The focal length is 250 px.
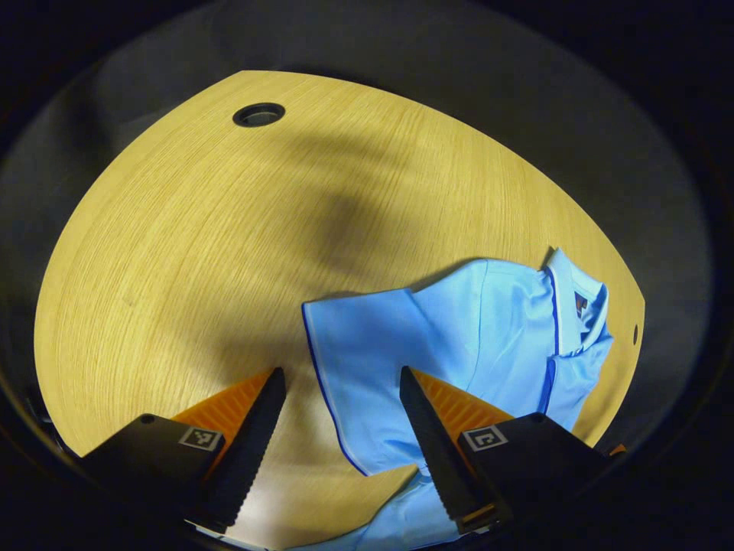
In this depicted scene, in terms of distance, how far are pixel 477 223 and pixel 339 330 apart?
158mm

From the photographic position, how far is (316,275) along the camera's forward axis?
16.0 cm

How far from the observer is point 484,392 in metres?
0.163

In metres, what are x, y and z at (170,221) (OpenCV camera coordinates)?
(-0.152, -0.050, 0.142)

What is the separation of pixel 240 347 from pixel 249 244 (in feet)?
0.261

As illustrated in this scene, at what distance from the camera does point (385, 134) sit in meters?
0.208

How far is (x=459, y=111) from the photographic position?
228 millimetres

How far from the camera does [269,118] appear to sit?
188 mm

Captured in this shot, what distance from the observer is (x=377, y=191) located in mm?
187

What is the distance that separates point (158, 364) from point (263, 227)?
14.1 cm

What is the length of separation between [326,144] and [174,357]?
232mm

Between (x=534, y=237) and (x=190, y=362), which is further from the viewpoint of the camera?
(x=534, y=237)

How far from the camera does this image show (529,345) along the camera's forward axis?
0.601 feet

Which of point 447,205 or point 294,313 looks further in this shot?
point 447,205

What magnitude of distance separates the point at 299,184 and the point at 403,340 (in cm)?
15.3

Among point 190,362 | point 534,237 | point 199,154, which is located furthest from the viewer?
point 534,237

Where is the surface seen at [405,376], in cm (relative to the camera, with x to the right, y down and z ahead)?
(2.5, 7.1, 14.0)

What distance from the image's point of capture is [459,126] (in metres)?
0.240

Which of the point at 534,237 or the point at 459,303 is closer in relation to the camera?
the point at 459,303

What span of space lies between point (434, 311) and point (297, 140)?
20.1cm

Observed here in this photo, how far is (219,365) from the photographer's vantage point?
129 mm

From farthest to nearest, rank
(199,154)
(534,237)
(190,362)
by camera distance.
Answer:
(534,237), (199,154), (190,362)

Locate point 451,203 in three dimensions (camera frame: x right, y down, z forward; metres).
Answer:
(0.076, -0.072, 0.201)
